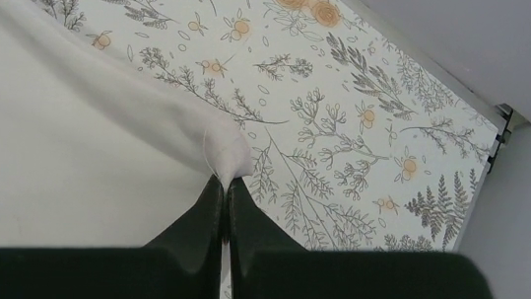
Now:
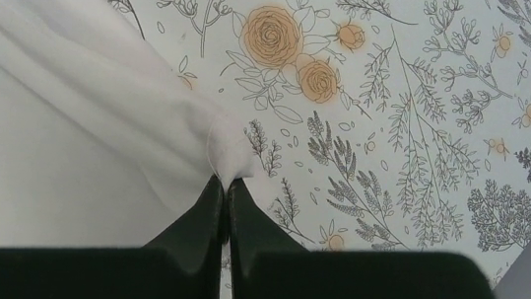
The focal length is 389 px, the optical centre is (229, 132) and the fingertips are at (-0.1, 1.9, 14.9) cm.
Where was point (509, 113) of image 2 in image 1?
[390, 173]
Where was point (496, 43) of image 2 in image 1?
[361, 118]
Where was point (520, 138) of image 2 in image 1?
[405, 191]
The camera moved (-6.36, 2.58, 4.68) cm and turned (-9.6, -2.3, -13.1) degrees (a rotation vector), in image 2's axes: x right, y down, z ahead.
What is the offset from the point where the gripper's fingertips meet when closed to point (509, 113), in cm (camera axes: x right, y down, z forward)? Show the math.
Match in image 1: (390, 173)
Lens distortion: small
Corrected for the turn = (390, 173) rotated by (9.6, 2.3, 13.1) degrees = (400, 146)
Disparity in x = 400 - 509 = -109 px
Pixels from centre = 400 - 229 = 171 px
Depth = (focal length * move right - pixels from centre * move ahead) / disparity = (389 * (-6.36) - 171 * 4.68) / (-109) = (-2474.04 - 800.28) / (-109) = -3274.32 / (-109) = 30.0 cm
Right of the camera ≈ 21.9 cm
Down from the camera ≈ -1.5 cm
From the fingertips = (right, down, depth) - fingertips = (21.9, -1.5, 30.0) - (-0.1, 1.9, 14.9) = (22.0, -3.4, 15.1) cm
Would the fingertips close on that exact spot? no
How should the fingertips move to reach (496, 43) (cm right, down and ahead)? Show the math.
Match in image 1: (361, 118)
Lens distortion: small
Corrected for the turn = (361, 118) rotated by (9.6, 2.3, 13.1) degrees = (388, 85)
Disparity in x = 388 - 496 = -108 px
Pixels from centre = 388 - 229 = 159 px
Depth = (focal length * move right - pixels from centre * move ahead) / disparity = (389 * (-6.36) - 159 * 4.68) / (-108) = (-2474.04 - 744.12) / (-108) = -3218.16 / (-108) = 29.8 cm
Right of the camera ≈ 20.7 cm
Down from the camera ≈ -6.9 cm
From the fingertips = (right, down, depth) - fingertips = (20.7, -6.9, 29.8) - (-0.1, 1.9, 14.9) = (20.8, -8.8, 14.9) cm
Would the fingertips close on that exact spot? no
